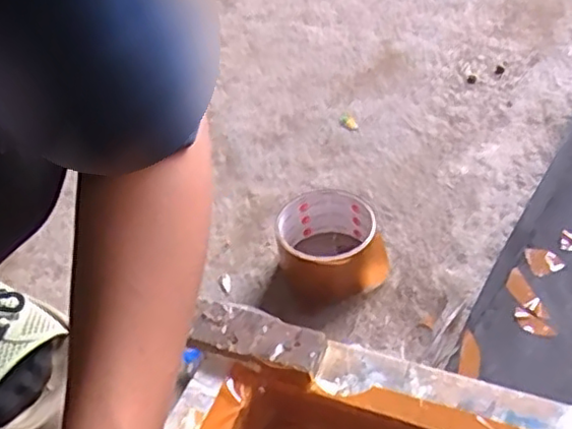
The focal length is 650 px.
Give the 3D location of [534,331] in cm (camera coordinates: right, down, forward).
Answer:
(15.6, 7.3, 39.7)

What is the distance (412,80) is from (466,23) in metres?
0.151

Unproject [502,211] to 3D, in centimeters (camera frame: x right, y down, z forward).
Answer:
(19.2, -0.2, 56.7)

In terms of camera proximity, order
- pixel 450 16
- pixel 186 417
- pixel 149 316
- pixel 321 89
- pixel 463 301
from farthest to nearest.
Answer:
pixel 450 16
pixel 321 89
pixel 463 301
pixel 186 417
pixel 149 316

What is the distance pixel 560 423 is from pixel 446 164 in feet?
1.168

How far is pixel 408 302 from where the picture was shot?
52.3 cm

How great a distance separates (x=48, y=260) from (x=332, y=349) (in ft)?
1.132

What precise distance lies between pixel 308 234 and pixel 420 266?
104 millimetres

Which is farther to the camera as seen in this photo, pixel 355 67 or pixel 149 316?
pixel 355 67

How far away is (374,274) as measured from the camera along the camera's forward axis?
530mm

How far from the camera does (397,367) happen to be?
13.62 inches

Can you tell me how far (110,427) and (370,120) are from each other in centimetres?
51.0

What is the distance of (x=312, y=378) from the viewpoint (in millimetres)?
341

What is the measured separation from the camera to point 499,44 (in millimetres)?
799

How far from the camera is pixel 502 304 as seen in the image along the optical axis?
0.407 meters

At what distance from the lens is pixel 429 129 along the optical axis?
0.677 meters

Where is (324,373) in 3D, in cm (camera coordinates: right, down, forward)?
(2.1, 8.6, 34.7)

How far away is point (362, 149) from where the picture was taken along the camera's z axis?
663 mm

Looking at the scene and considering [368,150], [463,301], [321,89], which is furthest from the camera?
[321,89]

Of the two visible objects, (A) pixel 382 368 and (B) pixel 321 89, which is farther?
(B) pixel 321 89

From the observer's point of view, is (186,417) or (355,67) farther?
(355,67)

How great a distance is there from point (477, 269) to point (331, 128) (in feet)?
0.807

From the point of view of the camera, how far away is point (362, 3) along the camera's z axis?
3.021ft
